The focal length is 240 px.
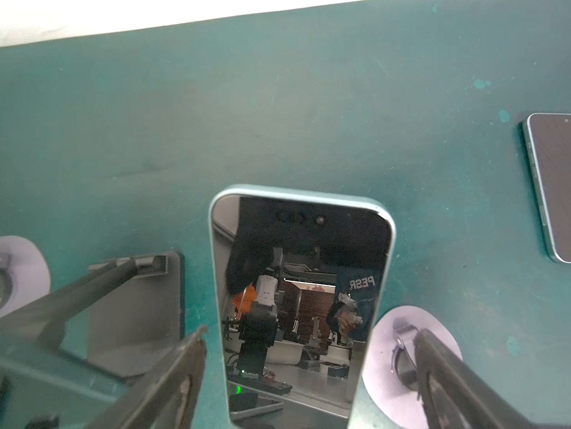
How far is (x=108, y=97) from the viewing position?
10.47 inches

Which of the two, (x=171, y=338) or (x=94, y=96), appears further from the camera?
(x=94, y=96)

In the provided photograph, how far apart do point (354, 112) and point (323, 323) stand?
21.1 cm

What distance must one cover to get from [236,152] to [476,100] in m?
0.267

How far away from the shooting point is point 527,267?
20.5 centimetres

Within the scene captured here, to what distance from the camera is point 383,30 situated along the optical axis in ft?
0.883

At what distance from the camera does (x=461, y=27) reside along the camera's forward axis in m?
0.265

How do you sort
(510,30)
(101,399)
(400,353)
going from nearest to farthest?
(101,399), (400,353), (510,30)

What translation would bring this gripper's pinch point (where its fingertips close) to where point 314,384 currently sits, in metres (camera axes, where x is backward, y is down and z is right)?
(-0.033, 0.036, 0.006)

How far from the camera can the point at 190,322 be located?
0.702 ft

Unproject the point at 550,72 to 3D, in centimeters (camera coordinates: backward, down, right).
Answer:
(-24.7, -15.8, 31.3)

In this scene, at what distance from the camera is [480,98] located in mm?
244

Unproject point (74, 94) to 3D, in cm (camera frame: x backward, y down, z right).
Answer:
(-26.8, -11.5, -21.4)

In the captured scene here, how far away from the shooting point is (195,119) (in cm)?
25.6

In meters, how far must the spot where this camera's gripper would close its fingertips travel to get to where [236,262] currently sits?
0.042

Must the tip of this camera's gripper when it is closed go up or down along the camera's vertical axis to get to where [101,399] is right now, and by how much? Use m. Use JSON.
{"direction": "down", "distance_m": 0.033}

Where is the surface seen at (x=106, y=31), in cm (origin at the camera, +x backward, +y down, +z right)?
(-29.0, -19.4, -20.0)

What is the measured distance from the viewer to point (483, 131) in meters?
0.236

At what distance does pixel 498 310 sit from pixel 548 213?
0.105 m

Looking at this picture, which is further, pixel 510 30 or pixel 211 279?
pixel 510 30

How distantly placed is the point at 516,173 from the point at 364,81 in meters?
0.184

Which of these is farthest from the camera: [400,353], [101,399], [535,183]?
[535,183]

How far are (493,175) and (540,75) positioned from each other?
0.145 meters

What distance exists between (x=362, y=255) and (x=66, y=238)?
0.265m

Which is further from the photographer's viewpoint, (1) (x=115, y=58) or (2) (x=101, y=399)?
(1) (x=115, y=58)

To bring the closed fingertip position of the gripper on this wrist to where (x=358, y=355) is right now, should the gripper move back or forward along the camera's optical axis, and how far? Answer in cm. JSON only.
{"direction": "forward", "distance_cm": 1.8}

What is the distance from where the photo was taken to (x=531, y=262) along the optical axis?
0.206 metres
